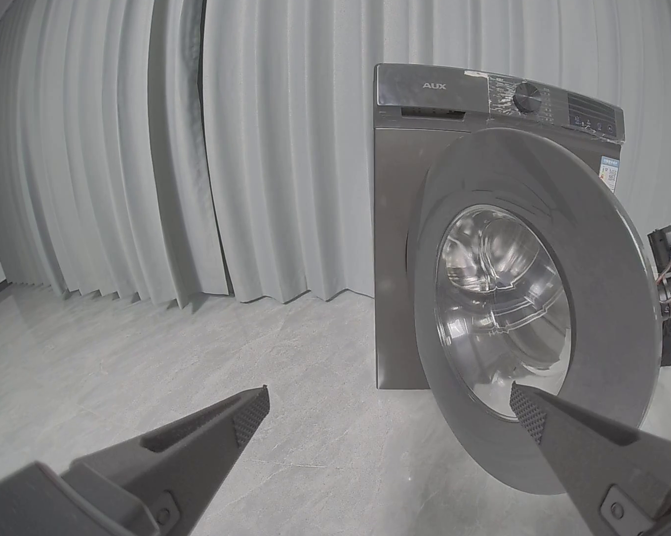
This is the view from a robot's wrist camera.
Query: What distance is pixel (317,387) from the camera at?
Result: Roughly 0.786 metres.
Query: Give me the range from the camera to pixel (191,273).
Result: Approximately 1.239 metres.
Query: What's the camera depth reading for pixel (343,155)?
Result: Approximately 0.978 metres.
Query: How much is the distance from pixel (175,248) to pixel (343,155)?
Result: Approximately 0.861 metres.
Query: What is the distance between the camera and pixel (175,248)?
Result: Looks like 1.116 metres.
